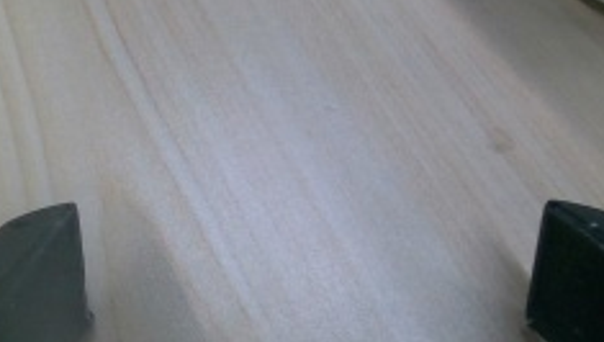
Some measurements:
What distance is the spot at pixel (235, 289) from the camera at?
10.3 cm

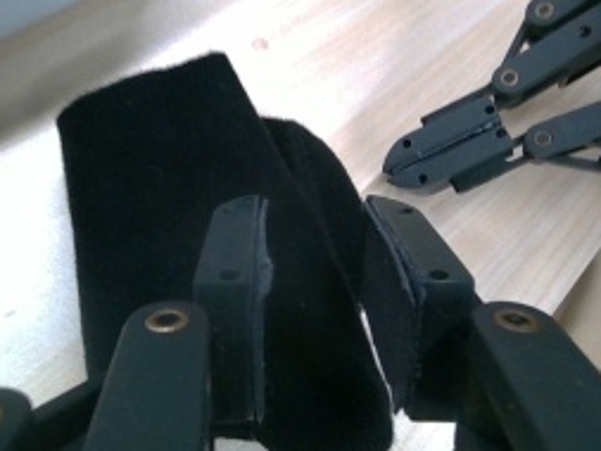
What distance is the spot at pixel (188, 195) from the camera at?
12.9 cm

